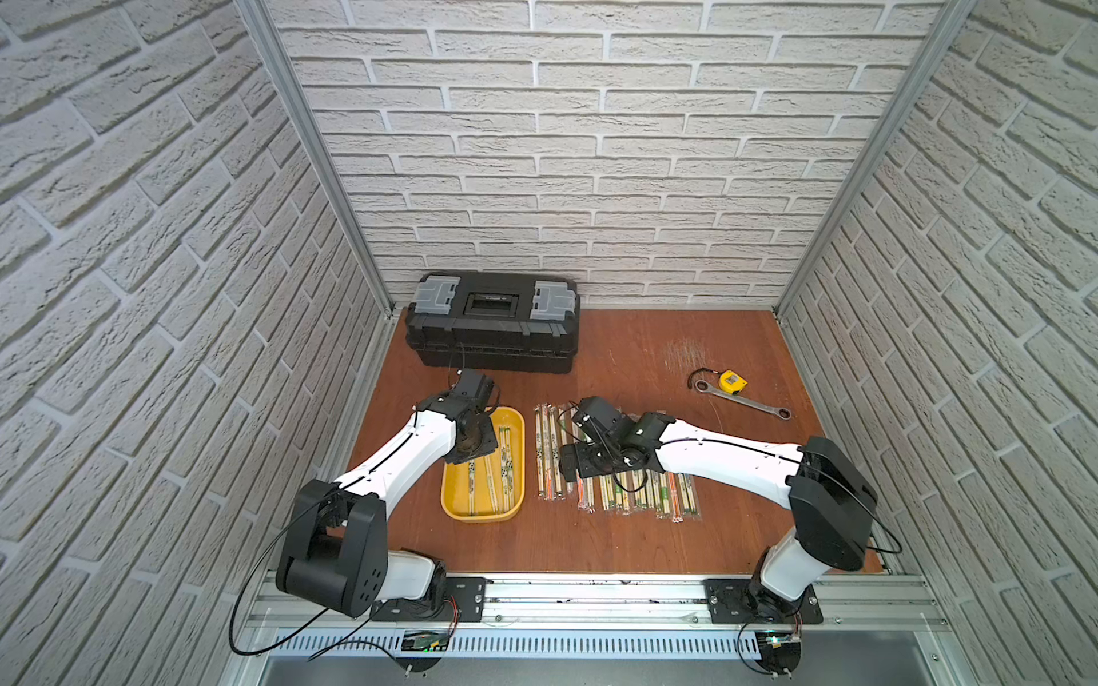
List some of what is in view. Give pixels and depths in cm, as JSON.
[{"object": "silver metal wrench", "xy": [704, 387], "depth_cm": 105.3}]
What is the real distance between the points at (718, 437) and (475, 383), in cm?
39.7
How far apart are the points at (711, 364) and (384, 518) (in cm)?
89.9
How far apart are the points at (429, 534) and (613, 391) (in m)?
0.524
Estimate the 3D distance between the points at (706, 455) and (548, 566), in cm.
44.0
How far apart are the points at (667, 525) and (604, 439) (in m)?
0.332
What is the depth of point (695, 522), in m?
0.847
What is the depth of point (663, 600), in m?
0.771
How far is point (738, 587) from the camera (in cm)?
76.7
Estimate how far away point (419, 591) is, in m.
0.624
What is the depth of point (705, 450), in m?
0.555
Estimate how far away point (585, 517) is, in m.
0.855
